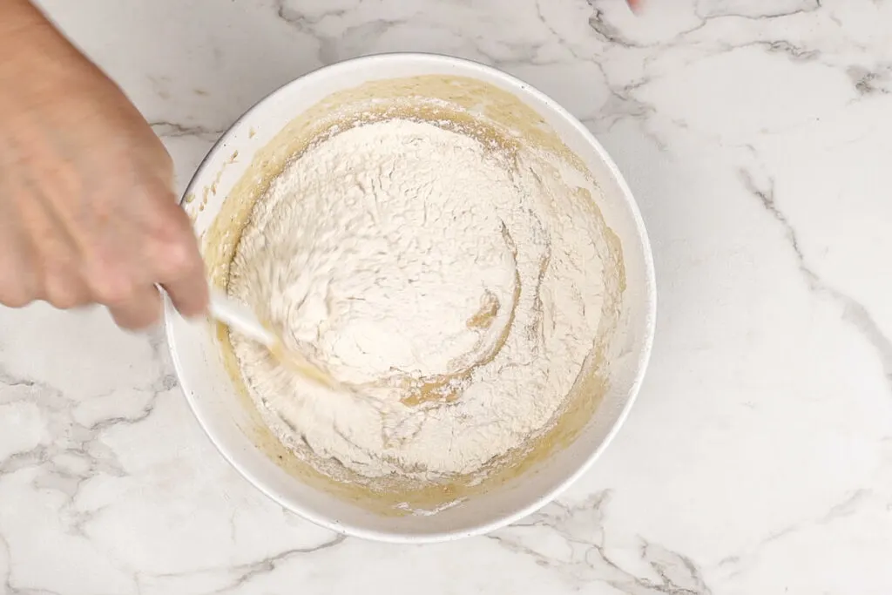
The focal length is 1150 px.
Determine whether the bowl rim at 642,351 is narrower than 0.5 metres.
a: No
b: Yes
b
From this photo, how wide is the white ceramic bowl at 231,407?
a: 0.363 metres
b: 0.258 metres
b
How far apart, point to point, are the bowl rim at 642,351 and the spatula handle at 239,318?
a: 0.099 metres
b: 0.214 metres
b
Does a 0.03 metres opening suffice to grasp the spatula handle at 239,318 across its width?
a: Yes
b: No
a
